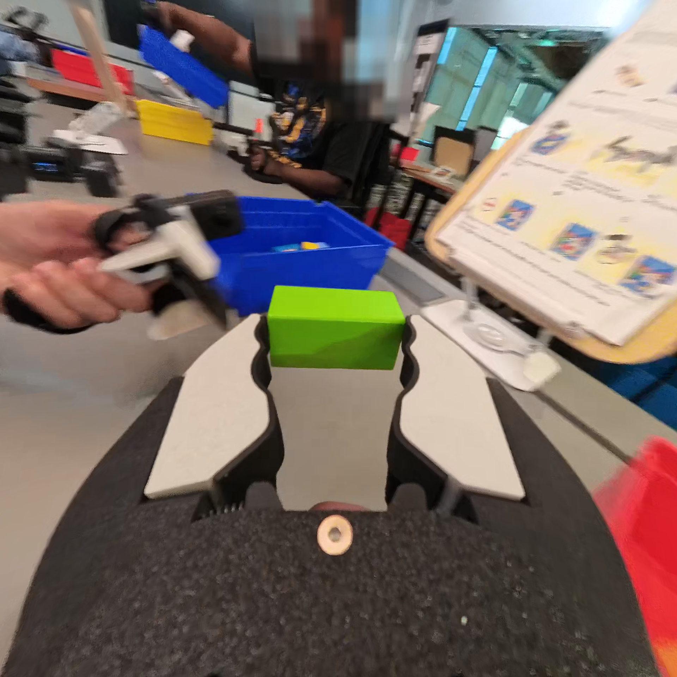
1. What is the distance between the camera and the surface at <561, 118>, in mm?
Approximately 411 millimeters.
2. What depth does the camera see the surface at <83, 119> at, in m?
Approximately 0.920 meters.
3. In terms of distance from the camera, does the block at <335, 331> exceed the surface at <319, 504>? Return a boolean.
False
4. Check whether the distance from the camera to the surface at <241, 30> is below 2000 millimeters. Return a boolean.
False
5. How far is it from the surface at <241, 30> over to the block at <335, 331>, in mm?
Approximately 4171 millimeters.
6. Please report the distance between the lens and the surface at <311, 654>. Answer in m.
Approximately 0.038 meters.
